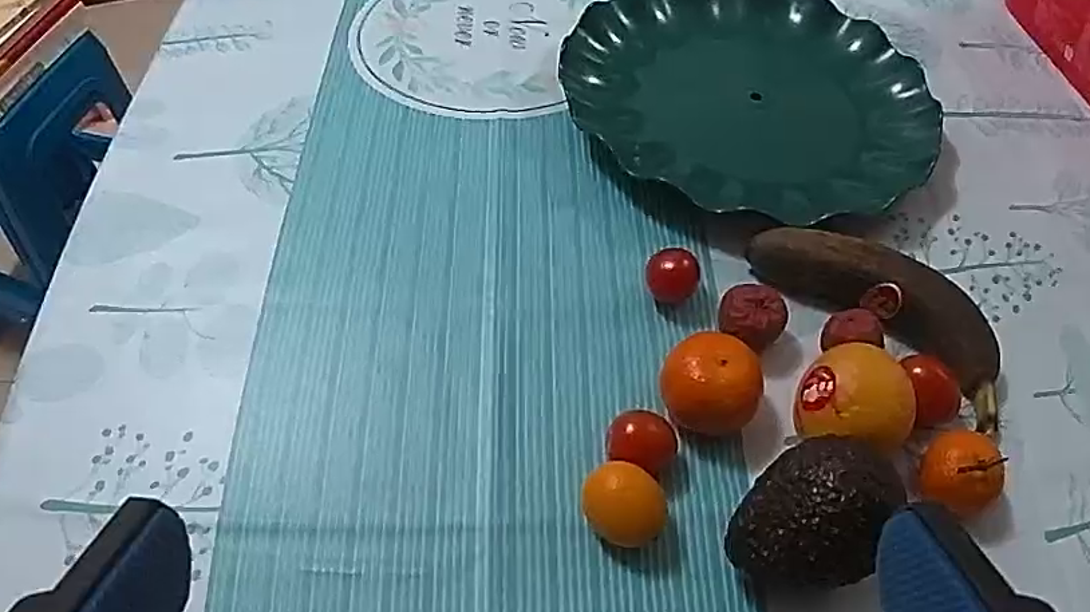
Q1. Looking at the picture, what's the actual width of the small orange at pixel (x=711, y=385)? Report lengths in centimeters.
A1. 4.4

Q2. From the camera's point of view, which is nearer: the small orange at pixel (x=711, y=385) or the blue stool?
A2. small orange

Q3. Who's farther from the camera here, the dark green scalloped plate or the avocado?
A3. dark green scalloped plate

